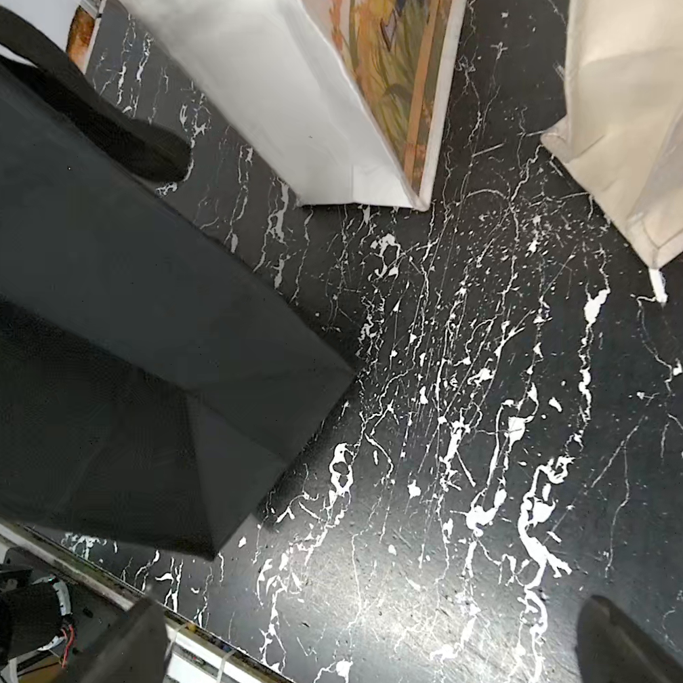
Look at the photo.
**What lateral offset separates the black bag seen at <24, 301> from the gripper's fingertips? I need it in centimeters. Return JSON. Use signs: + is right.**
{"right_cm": -17.2}

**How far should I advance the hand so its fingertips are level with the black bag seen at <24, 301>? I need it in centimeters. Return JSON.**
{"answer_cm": 14.6}

